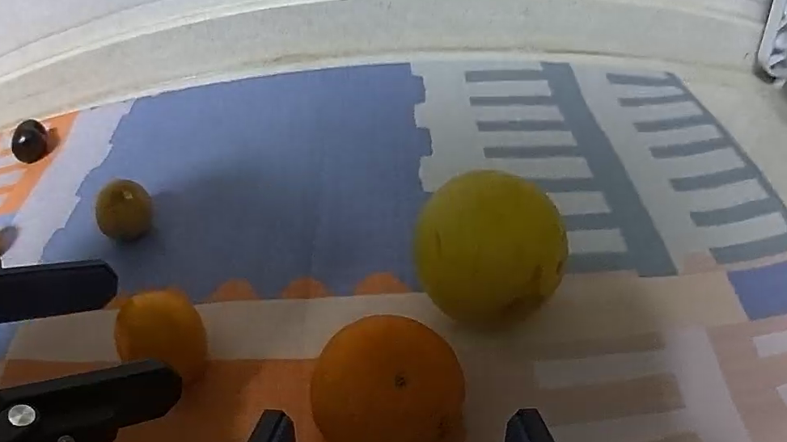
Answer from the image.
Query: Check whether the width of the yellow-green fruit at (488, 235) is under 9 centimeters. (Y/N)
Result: Y.
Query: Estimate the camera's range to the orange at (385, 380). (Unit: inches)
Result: 4.6 inches.
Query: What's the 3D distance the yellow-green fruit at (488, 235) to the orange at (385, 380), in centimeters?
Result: 4.9 centimeters.
